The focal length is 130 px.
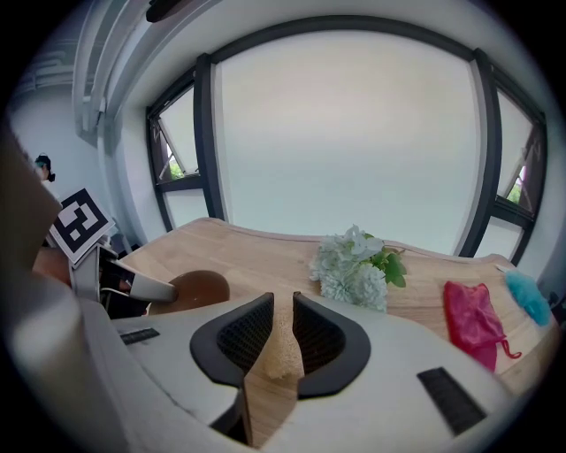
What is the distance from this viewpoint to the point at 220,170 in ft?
2.625

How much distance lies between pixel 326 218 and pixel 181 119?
1.402 m

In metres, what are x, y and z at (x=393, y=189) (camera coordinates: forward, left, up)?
(0.513, -0.523, 0.166)

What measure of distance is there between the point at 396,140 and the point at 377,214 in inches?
14.34

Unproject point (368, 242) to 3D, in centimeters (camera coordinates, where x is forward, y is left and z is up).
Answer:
(14.7, -10.5, -2.2)

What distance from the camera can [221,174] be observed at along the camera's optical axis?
32.06 inches

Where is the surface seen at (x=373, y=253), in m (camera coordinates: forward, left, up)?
(0.137, -0.106, -0.034)

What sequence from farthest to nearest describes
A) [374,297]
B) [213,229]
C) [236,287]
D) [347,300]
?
[213,229] → [236,287] → [347,300] → [374,297]

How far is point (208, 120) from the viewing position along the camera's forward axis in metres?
0.630

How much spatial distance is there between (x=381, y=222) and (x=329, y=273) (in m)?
0.604

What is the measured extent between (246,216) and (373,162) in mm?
791

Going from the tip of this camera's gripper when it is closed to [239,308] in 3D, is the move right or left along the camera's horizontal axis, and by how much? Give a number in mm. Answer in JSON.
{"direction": "left", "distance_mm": 22}

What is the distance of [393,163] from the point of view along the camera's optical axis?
1.540 ft

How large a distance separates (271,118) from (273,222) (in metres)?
0.585

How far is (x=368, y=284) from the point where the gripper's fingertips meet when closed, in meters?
0.108

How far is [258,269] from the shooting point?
25.7 cm

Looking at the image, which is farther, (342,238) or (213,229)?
(213,229)

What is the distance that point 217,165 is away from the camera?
2.559 ft

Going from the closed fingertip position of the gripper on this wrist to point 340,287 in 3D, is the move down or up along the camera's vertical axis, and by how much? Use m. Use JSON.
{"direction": "down", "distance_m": 0.030}

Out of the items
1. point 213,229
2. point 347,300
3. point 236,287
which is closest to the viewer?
point 347,300

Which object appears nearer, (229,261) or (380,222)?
(229,261)

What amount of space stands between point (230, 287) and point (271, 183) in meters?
0.611

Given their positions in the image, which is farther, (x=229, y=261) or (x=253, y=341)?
(x=229, y=261)

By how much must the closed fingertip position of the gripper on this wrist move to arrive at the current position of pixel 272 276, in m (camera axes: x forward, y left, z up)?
(0.133, 0.012, -0.043)

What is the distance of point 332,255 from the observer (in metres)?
0.182

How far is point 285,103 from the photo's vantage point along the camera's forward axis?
0.521 meters

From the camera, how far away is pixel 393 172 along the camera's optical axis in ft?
1.589
